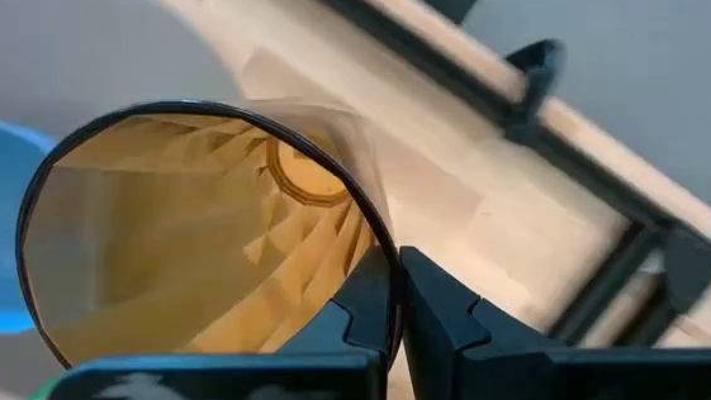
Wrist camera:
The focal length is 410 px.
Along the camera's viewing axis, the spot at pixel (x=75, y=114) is 342 millimetres out.
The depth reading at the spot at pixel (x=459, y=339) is 62 millimetres.
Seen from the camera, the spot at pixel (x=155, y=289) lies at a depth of 134 millimetres.
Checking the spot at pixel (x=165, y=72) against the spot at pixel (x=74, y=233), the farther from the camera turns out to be the spot at pixel (x=165, y=72).
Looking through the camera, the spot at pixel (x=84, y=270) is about 121 millimetres away.
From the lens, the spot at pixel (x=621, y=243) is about 340 millimetres away.
